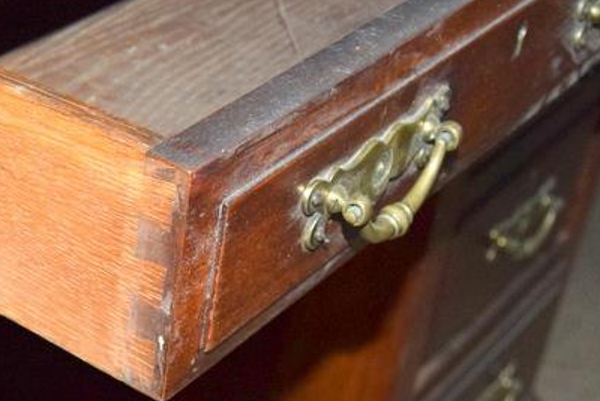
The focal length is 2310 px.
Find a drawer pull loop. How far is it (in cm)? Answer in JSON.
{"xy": [378, 173], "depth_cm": 117.1}
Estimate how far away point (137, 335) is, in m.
1.08
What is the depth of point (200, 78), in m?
1.30
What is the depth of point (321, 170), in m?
1.12
